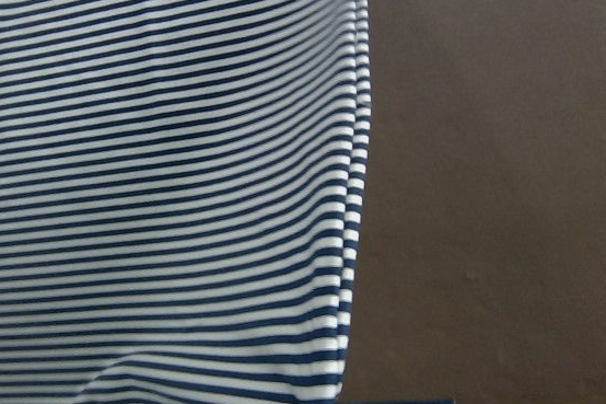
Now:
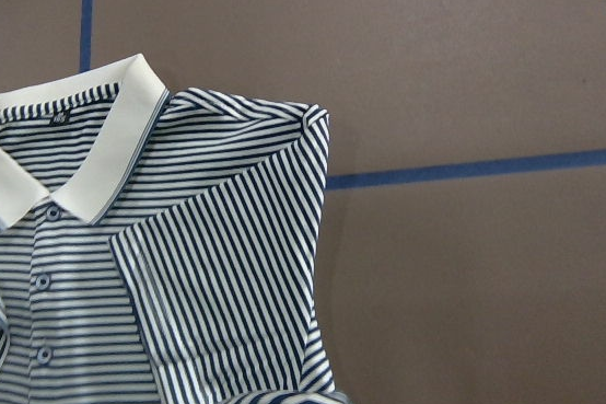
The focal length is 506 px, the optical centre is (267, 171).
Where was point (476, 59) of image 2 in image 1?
out of view
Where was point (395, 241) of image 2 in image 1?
out of view
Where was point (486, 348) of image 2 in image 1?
out of view
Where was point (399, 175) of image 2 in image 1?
out of view
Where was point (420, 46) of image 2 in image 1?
out of view
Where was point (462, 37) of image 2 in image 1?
out of view
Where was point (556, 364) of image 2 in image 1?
out of view
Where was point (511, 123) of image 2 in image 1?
out of view
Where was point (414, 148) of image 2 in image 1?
out of view
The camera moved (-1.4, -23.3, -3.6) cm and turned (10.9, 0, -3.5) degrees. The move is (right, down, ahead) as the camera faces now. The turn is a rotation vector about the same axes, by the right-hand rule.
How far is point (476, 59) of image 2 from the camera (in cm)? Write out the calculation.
Same point in image 1: out of view, so can't triangulate
Estimated depth: about 34.8 cm
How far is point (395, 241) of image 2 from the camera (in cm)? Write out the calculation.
Same point in image 1: out of view, so can't triangulate
Estimated depth: about 32.8 cm
